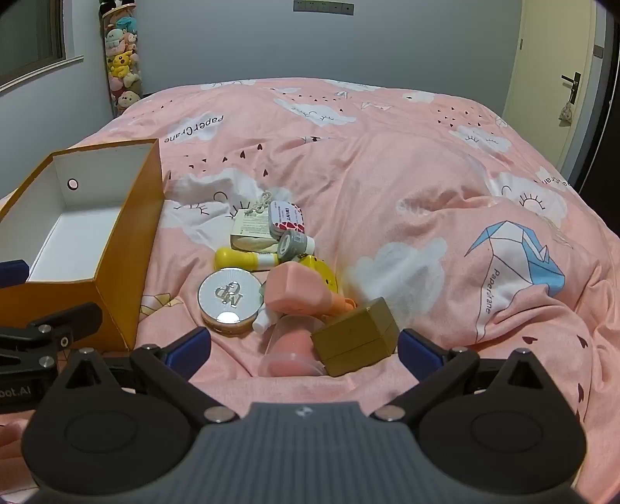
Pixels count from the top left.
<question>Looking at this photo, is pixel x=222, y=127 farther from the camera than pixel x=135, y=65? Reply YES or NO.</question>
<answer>NO</answer>
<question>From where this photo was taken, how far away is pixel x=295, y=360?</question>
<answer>Roughly 243 mm.</answer>
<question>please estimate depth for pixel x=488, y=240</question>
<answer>Somewhere near 231 mm.</answer>
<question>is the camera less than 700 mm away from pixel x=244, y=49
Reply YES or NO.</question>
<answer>NO</answer>
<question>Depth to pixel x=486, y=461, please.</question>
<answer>I'd estimate 36 mm.</answer>
